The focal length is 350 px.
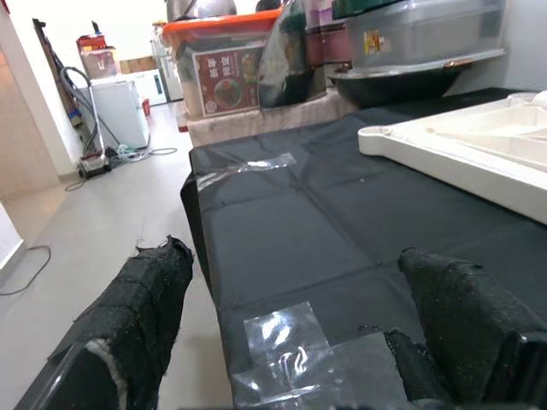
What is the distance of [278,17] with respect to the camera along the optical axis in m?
1.058

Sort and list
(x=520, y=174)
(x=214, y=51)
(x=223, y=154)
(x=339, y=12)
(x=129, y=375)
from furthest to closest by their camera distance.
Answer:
(x=214, y=51)
(x=339, y=12)
(x=223, y=154)
(x=520, y=174)
(x=129, y=375)

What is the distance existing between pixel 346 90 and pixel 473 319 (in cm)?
94.8

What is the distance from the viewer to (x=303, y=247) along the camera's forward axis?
14.63 inches

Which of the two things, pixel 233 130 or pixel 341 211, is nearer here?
pixel 341 211

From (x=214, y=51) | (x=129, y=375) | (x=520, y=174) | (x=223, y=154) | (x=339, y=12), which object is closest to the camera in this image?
(x=129, y=375)

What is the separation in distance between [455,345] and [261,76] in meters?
1.110

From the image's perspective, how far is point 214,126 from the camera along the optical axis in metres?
1.093

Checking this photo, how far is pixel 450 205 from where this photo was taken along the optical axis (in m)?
0.413

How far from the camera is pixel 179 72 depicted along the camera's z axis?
106.4cm

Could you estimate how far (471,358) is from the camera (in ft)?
0.234

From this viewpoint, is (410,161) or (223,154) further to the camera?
(223,154)

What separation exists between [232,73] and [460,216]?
881 mm

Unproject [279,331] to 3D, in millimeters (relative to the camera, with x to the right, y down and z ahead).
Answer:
(1, 98, 270)

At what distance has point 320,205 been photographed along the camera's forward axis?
454 millimetres

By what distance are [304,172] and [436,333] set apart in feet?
1.590

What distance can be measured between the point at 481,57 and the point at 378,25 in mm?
257

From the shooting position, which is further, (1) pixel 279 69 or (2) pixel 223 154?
(1) pixel 279 69

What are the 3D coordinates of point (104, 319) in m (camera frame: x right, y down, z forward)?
(-0.033, 0.022, 0.066)

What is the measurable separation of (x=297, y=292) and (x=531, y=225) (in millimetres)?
253

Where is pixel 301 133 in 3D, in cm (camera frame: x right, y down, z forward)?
(5.3, -15.9, 77.9)

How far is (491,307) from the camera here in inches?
2.64

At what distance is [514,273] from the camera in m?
0.295
